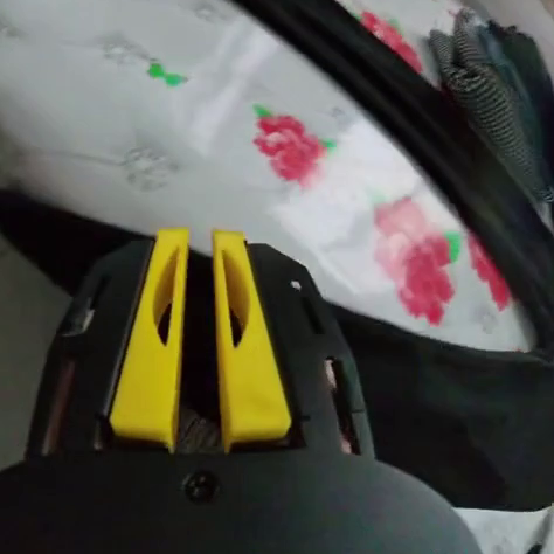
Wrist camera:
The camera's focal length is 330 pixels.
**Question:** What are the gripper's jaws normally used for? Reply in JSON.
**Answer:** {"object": "gripper jaws", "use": "grasping and holding objects"}

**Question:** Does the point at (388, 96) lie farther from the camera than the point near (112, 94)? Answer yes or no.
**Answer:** yes

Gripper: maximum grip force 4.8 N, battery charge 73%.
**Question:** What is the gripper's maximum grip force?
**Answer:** 4.8 N

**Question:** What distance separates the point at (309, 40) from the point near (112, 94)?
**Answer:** about 0.258 meters

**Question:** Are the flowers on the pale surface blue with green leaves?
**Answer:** No, the flowers are red and pink, though the leaves are green.

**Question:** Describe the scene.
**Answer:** A black gripper with two yellow jaws points toward a pale, shiny surface printed with red and pink flowers. Black material runs along the near side of the surface and as a strip across it. A bunched, dark patterned cloth lies at the upper right.

